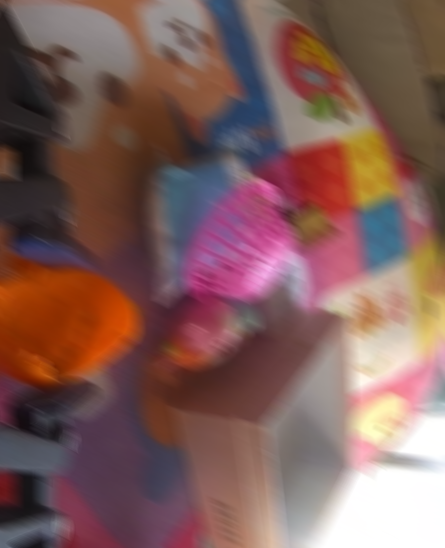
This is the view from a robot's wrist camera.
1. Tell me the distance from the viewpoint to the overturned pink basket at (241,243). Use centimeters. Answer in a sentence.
Measured from the camera, the overturned pink basket at (241,243) is 20.9 cm away.
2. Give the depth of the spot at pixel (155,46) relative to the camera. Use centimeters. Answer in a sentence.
Measured from the camera, the spot at pixel (155,46) is 26.2 cm away.
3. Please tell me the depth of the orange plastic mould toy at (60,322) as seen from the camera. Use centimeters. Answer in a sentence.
Seen from the camera, the orange plastic mould toy at (60,322) lies at a depth of 12.3 cm.
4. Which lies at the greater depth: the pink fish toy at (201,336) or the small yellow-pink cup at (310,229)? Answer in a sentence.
Of the pink fish toy at (201,336) and the small yellow-pink cup at (310,229), the one farther from the camera is the small yellow-pink cup.
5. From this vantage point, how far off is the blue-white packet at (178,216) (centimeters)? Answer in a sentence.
Measured from the camera, the blue-white packet at (178,216) is 21.2 cm away.
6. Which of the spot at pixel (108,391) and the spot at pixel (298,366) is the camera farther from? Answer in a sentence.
Of the spot at pixel (108,391) and the spot at pixel (298,366), the one with the larger depth is the spot at pixel (298,366).
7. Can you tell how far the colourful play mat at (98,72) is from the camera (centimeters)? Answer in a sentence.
Seen from the camera, the colourful play mat at (98,72) lies at a depth of 21.3 cm.
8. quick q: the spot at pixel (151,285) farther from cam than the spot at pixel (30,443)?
yes
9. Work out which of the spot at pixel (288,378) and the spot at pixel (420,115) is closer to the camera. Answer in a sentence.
Between the spot at pixel (420,115) and the spot at pixel (288,378), the nearer to the camera turns out to be the spot at pixel (288,378).
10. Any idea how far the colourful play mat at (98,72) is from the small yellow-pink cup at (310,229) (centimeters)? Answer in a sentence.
As the crow flies, the colourful play mat at (98,72) to the small yellow-pink cup at (310,229) is 27.2 cm.
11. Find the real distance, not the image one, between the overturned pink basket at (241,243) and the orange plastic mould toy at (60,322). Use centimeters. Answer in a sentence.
The straight-line distance between the overturned pink basket at (241,243) and the orange plastic mould toy at (60,322) is 11.1 cm.
